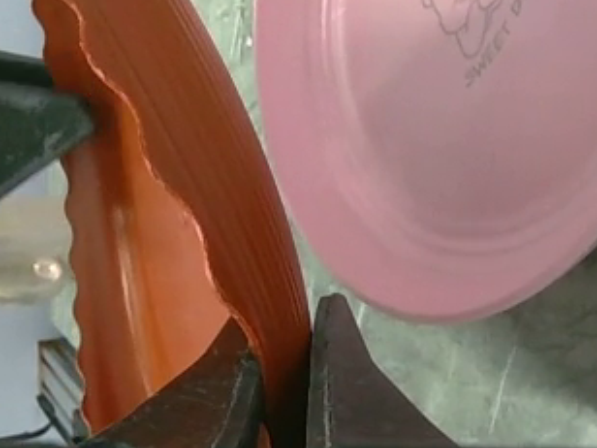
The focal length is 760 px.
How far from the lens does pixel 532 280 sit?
0.586 feet

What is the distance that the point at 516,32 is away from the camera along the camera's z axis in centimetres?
21.5

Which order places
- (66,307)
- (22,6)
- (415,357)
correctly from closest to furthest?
1. (415,357)
2. (66,307)
3. (22,6)

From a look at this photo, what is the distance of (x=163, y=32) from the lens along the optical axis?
4.55 inches

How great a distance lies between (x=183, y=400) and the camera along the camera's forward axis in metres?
0.091

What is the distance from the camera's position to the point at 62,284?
2.283 ft

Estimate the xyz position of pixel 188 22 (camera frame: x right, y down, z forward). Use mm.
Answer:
(-17, -32, 119)

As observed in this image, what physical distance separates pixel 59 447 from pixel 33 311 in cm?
88.5

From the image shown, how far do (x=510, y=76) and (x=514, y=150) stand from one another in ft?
0.071

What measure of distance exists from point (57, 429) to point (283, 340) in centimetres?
73.5

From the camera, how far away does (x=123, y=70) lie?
11.0 cm

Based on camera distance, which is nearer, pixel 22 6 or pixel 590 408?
pixel 590 408

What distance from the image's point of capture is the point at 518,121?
0.218m

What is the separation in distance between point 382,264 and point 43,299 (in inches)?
19.86

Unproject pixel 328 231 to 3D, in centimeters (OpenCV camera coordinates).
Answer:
(1.1, 0.3, 27.1)

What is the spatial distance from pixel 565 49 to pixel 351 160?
0.108 m

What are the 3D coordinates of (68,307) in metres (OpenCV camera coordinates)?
(-0.227, 0.082, 0.760)

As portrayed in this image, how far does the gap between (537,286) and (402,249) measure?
0.290 feet

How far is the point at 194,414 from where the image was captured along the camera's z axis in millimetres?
86

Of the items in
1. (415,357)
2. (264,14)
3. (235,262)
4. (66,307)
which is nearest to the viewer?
(235,262)

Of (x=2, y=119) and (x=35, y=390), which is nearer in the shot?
(x=2, y=119)

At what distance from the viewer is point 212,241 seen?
0.109 meters

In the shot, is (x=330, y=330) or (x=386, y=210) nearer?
(x=330, y=330)
